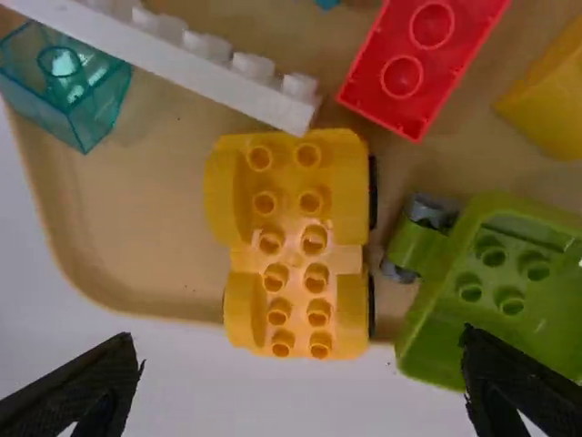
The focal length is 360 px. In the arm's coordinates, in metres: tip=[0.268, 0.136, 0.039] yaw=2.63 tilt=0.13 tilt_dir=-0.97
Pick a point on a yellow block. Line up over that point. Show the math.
Yellow block: pixel (287, 198)
Where the gripper would land: (313, 271)
Error right in the picture: about -0.010 m
Error up in the picture: about 0.028 m
Picture right, in the arm's axes = (cos(yaw), sin(yaw)) = (cos(2.63), sin(2.63)) = (-0.872, 0.490)
Picture up, in the arm's axes = (-sin(yaw), cos(yaw)) = (-0.490, -0.872)
Move = error right * picture right + error up * picture up = -0.010 * (-0.872, 0.490) + 0.028 * (-0.490, -0.872) = (-0.005, -0.029) m
Goal = tip + move = (0.268, 0.136) + (-0.005, -0.029) = (0.263, 0.107) m
Length of the move = sqrt((-0.005)^2 + (-0.029)^2) = 0.029 m
Lined up already (within 0.02 m)? 0.029 >= 0.02, so no
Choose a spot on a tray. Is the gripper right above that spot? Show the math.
Tray: pixel (130, 238)
Where the gripper would land: (313, 271)
Error right in the picture: about -0.090 m
Error up in the picture: about -0.003 m
Picture right, in the arm's axes = (cos(yaw), sin(yaw)) = (cos(2.63), sin(2.63)) = (-0.872, 0.490)
Picture up, in the arm's axes = (-sin(yaw), cos(yaw)) = (-0.490, -0.872)
Move = error right * picture right + error up * picture up = -0.090 * (-0.872, 0.490) + (-0.003) * (-0.490, -0.872) = (0.080, -0.041) m
Goal = tip + move = (0.268, 0.136) + (0.080, -0.041) = (0.348, 0.095) m
Length of the move = sqrt(0.080^2 + (-0.041)^2) = 0.090 m
Lined up (within 0.02 m)? 0.090 >= 0.02, so no
